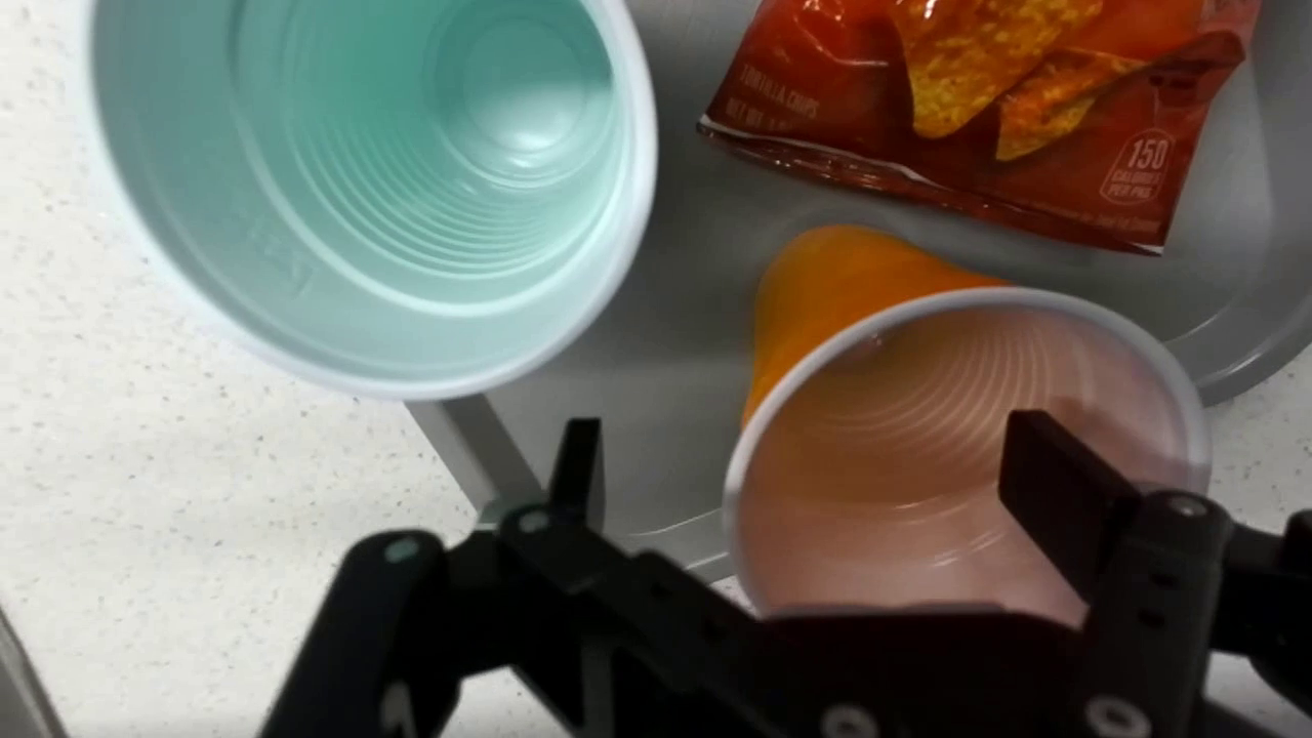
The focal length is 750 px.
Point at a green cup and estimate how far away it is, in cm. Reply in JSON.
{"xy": [492, 227], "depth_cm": 20.3}
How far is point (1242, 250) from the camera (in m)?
0.246
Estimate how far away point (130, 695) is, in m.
0.338
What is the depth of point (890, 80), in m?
0.187
